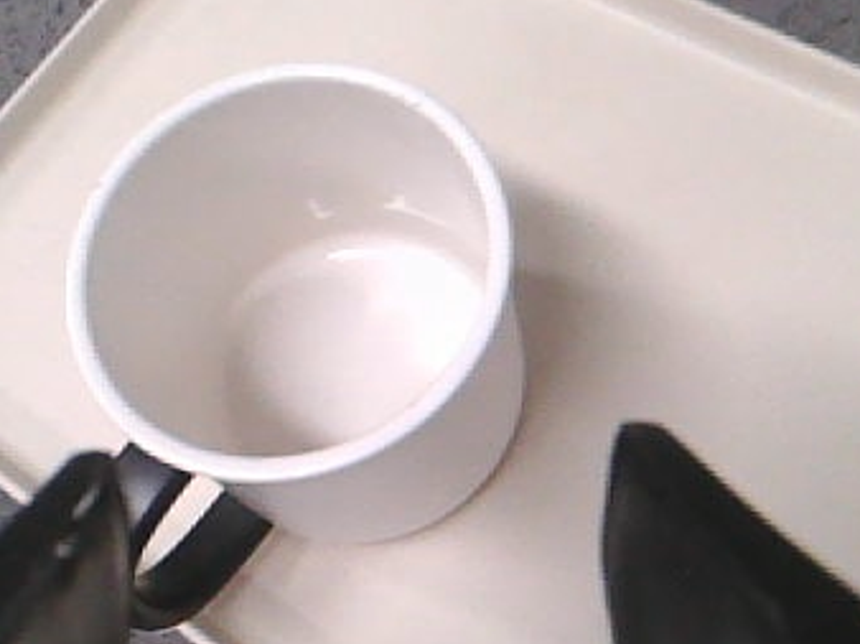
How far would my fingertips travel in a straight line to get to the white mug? 23.2 centimetres
